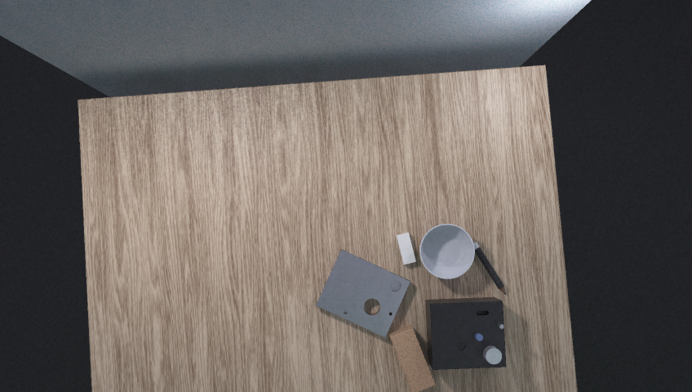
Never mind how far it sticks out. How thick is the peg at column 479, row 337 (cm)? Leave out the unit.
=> 1.3
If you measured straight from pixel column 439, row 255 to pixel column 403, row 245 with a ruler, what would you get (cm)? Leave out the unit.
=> 8.0
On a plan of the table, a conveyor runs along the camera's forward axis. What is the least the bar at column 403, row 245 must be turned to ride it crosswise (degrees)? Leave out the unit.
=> 76
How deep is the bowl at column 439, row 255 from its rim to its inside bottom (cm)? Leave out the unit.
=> 4.6
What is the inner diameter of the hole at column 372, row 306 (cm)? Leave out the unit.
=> 3.4
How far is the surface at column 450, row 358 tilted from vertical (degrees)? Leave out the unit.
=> 90
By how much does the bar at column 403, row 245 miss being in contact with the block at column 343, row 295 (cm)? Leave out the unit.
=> 2.6
